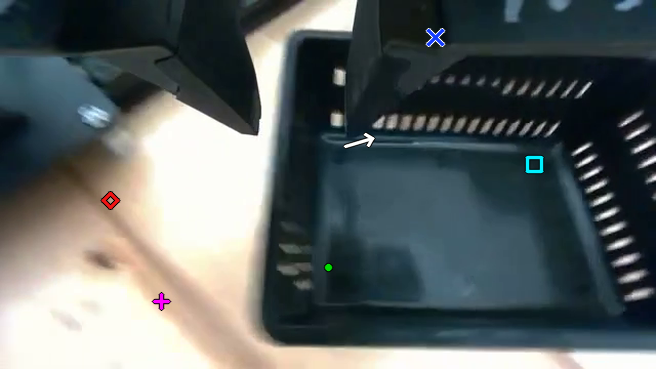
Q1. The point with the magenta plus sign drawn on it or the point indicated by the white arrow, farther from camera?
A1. point indicated by the white arrow

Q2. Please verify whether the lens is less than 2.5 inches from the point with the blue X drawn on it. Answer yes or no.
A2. Yes

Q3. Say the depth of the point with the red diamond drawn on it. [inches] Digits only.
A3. 6.3

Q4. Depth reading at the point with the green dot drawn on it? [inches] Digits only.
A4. 5.9

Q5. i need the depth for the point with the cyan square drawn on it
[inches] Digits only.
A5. 7.1

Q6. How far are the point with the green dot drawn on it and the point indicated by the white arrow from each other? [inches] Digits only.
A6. 2.9

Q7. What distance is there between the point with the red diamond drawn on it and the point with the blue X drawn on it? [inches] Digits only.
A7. 6.9

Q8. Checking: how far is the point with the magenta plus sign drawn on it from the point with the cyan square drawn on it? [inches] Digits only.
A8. 7.7

